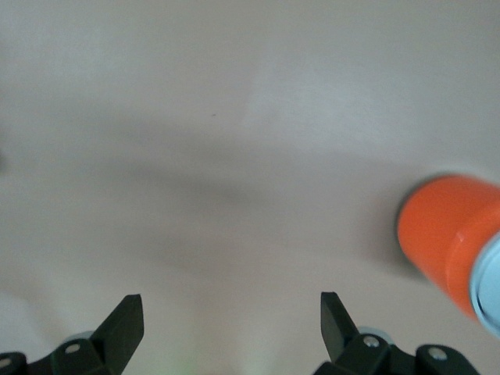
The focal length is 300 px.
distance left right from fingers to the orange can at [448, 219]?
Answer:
Approximately 280 mm right.
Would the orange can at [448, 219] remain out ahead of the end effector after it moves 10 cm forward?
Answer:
Yes.
